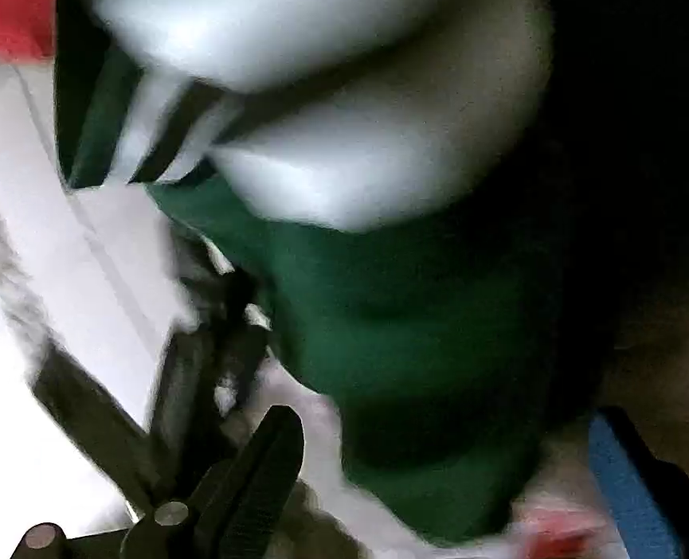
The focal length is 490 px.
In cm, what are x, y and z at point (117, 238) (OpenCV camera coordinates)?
(-76.4, -13.3, 150.5)

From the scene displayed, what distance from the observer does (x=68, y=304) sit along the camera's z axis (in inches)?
55.51

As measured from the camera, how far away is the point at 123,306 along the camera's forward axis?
147.4 centimetres

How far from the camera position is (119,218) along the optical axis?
1.517 meters

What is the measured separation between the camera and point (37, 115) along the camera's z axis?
1487mm

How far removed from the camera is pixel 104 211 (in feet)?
4.926

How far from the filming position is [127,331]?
1.464 meters

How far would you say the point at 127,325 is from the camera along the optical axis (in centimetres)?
146.5

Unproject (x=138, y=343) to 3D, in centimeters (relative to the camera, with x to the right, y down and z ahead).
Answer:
(-66.9, 19.9, 146.5)

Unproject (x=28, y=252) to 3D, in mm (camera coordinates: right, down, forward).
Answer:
(-1067, -90, 1381)

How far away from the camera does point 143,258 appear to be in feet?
5.005

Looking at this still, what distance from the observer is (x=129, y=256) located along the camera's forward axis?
59.48 inches
